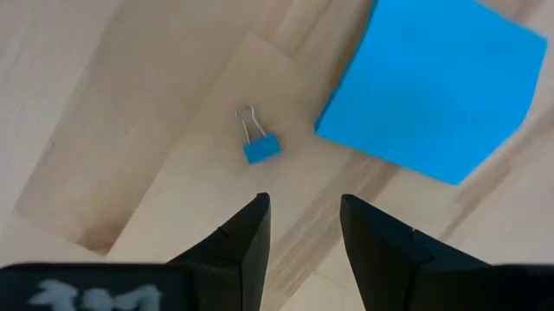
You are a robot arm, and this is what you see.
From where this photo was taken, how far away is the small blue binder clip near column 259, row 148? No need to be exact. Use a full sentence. The small blue binder clip near column 259, row 148 lies at roughly 0.13 m from the camera.
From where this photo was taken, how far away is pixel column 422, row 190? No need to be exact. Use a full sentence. Pixel column 422, row 190 lies at roughly 0.14 m from the camera.
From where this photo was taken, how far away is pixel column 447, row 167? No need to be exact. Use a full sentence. Pixel column 447, row 167 lies at roughly 0.12 m from the camera.
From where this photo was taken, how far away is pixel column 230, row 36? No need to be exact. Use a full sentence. Pixel column 230, row 36 lies at roughly 0.11 m from the camera.
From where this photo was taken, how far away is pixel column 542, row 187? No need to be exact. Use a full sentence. Pixel column 542, row 187 lies at roughly 0.14 m from the camera.
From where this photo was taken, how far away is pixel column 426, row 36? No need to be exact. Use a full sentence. Pixel column 426, row 36 lies at roughly 0.11 m from the camera.
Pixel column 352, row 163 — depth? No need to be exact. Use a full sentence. The distance from the camera to pixel column 352, row 163 is 0.13 m.
